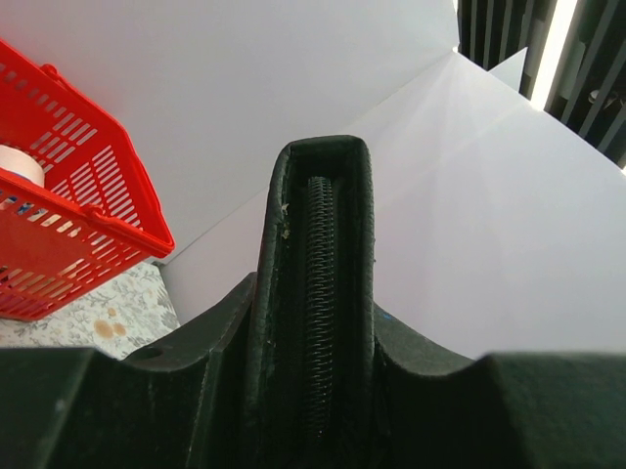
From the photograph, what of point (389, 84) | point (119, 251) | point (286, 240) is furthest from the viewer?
point (389, 84)

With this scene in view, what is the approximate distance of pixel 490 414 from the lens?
3.0 centimetres

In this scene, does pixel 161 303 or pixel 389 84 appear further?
pixel 389 84

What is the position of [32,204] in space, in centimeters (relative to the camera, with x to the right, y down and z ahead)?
(-28.2, -3.5, 39.3)

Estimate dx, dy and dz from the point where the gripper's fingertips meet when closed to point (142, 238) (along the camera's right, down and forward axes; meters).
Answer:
(-0.210, -0.017, 0.346)

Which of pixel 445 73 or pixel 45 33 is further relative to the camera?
pixel 445 73

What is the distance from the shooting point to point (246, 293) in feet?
0.36

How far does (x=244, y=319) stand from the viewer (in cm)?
9.8

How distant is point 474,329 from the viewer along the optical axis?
72.3 centimetres

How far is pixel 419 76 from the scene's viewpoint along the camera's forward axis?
96.0 cm

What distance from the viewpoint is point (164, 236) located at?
561mm

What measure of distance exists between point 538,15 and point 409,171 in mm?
2146

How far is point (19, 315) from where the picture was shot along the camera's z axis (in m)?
0.53

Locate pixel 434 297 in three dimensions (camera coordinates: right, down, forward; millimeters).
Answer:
(260, 120, 769)

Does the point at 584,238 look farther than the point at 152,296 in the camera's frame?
No

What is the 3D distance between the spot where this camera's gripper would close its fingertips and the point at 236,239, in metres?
0.88

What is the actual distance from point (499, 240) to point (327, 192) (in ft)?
2.49

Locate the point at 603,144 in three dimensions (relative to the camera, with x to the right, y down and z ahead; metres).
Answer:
(1.857, -0.584, 2.356)

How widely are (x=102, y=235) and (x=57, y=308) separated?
0.563ft

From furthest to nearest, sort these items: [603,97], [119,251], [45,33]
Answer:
[603,97], [45,33], [119,251]

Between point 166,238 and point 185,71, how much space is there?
33.8 centimetres

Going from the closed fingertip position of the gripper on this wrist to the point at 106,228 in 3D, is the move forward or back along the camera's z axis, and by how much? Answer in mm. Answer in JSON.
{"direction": "forward", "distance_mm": 301}

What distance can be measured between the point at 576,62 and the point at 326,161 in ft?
9.16

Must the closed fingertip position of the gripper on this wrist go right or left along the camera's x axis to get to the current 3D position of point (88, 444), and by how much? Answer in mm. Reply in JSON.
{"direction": "left", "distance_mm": 16}

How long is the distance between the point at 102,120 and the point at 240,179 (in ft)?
1.19

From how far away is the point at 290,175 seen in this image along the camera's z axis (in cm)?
10.2

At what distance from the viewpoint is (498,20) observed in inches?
99.78
